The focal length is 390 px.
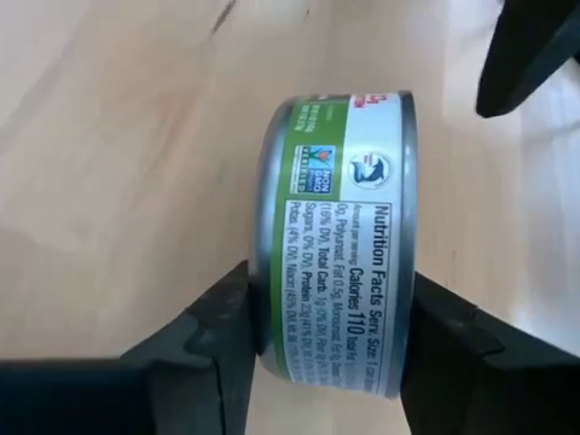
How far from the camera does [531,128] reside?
324mm

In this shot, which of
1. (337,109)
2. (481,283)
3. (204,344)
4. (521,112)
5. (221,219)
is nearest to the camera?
(204,344)

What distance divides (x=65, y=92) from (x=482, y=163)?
0.243m

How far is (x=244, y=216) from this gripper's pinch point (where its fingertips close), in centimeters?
4.9

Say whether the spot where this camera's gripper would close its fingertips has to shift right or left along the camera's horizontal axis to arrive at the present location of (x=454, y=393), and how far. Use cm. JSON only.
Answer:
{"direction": "right", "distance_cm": 2.1}

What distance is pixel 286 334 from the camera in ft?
0.284

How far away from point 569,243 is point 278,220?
313 millimetres

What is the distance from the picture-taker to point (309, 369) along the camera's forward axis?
90mm

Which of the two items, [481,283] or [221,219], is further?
[481,283]

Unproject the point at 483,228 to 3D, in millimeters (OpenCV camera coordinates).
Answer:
(118, 7, 243)

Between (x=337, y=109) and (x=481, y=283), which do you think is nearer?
(x=337, y=109)

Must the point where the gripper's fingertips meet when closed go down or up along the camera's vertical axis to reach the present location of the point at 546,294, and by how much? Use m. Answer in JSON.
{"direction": "down", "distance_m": 0.033}

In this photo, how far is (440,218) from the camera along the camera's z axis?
0.221 meters

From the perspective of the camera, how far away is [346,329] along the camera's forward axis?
82mm

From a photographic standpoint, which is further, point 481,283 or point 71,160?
point 481,283

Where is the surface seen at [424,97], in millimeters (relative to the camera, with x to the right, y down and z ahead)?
(82, -73, 243)

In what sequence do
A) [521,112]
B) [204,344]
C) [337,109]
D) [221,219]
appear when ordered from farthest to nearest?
1. [521,112]
2. [221,219]
3. [337,109]
4. [204,344]

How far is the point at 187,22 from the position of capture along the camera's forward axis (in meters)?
0.156

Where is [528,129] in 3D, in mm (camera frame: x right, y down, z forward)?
(190, -70, 320)

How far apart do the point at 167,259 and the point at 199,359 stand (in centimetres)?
7.5

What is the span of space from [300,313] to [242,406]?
2.4 cm

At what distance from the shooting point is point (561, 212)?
1.032ft

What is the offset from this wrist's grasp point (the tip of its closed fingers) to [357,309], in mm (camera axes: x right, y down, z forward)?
(8, 0, -29)

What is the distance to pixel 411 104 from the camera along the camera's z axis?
94 millimetres

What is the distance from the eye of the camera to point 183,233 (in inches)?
5.24

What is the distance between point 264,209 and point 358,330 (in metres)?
0.032
